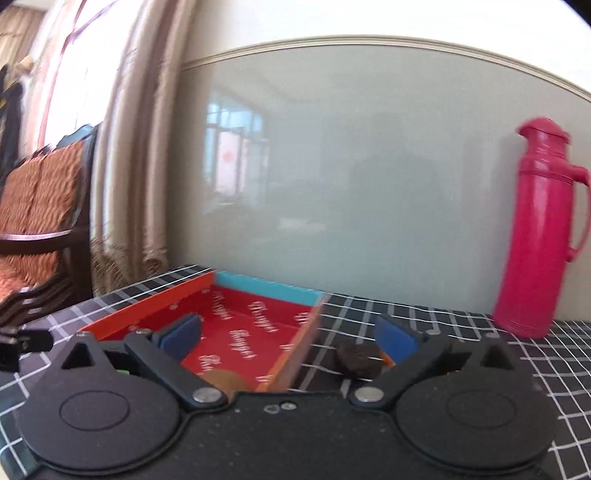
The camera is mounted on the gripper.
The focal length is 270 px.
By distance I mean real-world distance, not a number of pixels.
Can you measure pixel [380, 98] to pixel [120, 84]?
About 61.7 centimetres

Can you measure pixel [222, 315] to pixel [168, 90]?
About 55.7 centimetres

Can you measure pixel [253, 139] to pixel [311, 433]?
About 60.6 centimetres

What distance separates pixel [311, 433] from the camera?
About 4.5 centimetres

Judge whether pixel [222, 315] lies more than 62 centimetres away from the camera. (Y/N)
N

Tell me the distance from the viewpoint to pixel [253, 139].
About 57.4 centimetres

